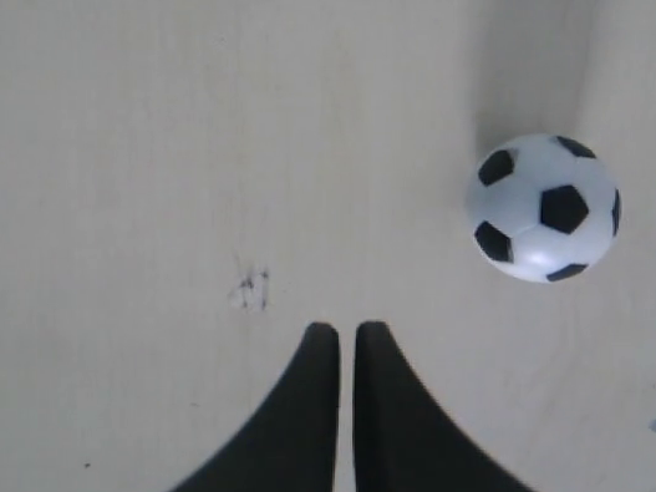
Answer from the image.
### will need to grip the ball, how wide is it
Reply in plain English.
The ball: about 0.033 m.

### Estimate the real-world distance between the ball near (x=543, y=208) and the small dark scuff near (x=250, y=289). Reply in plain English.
Straight line: 0.081 m.

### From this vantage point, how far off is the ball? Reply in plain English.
The ball sits about 0.133 m away.

